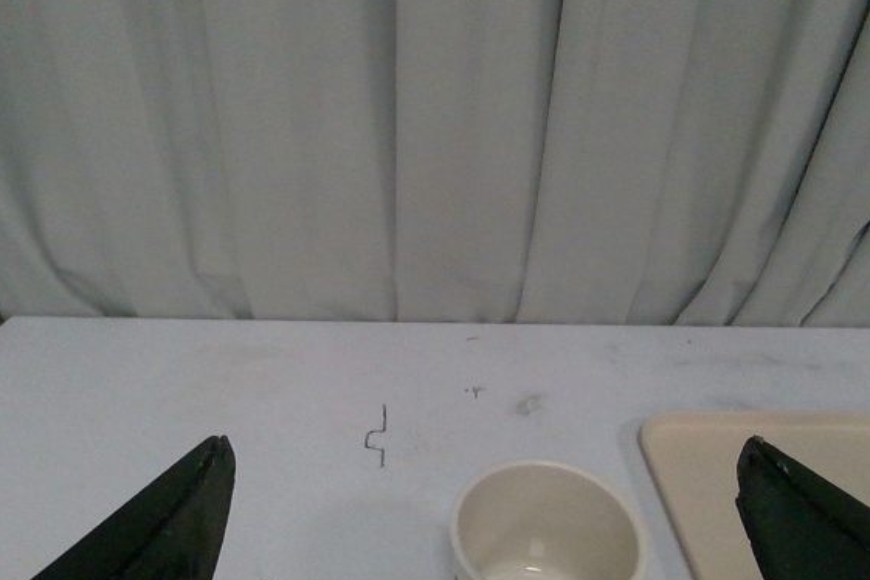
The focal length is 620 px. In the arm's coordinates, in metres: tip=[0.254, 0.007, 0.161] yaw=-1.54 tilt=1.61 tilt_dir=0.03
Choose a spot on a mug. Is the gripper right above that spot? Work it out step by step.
Mug: at (542, 573)
Going straight down, the gripper lands: below the picture
Error right in the picture ≈ 0.075 m
Error up in the picture ≈ 0.179 m
Picture right, in the arm's axes = (cos(yaw), sin(yaw)) = (cos(-1.54), sin(-1.54)) = (0.031, -1.000)
Picture up, in the arm's axes = (-sin(yaw), cos(yaw)) = (1.000, 0.031)
Move = error right · picture right + error up · picture up = 0.075 · (0.031, -1.000) + 0.179 · (1.000, 0.031) = (0.181, -0.069) m
Goal = tip + move = (0.254, 0.007) + (0.181, -0.069) = (0.435, -0.062) m
Distance to move = √(0.181² + (-0.069)²) = 0.194 m
Lined up (within 0.02 m)? 0.194 ≥ 0.02, so no
